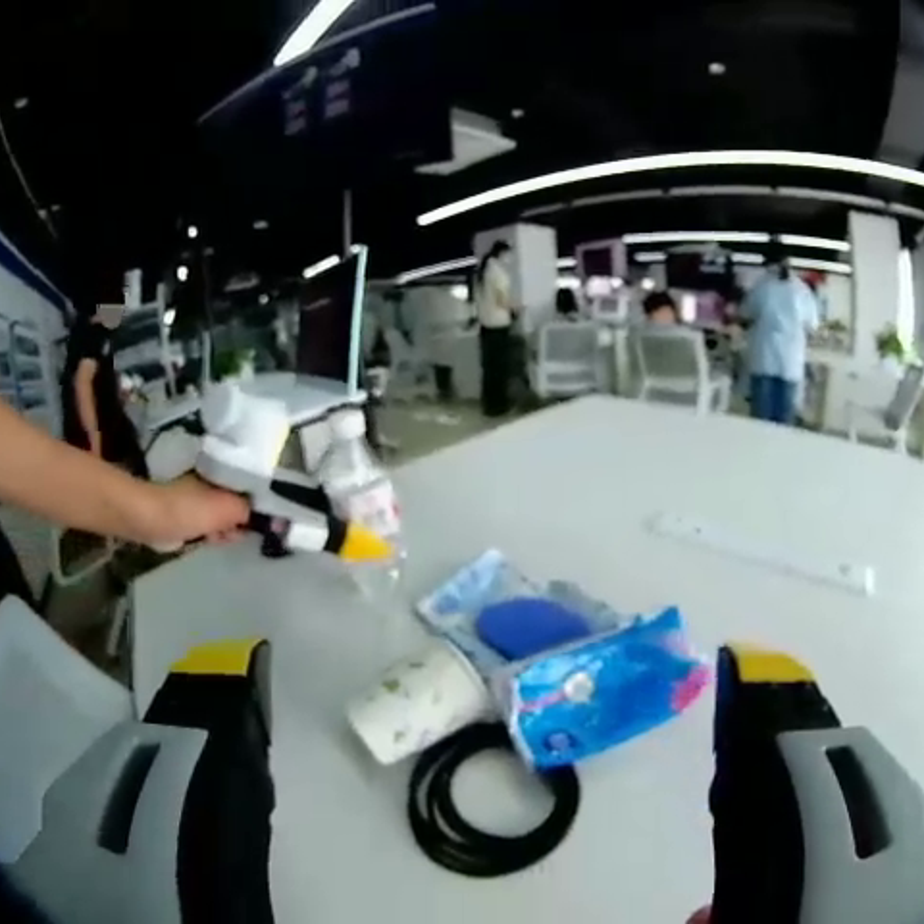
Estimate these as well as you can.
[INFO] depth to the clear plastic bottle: 33.9 centimetres
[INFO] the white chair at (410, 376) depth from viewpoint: 456.2 centimetres
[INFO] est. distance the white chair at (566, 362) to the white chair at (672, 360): 97.0 centimetres
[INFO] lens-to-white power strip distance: 43.8 centimetres
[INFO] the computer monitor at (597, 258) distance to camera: 311.2 centimetres
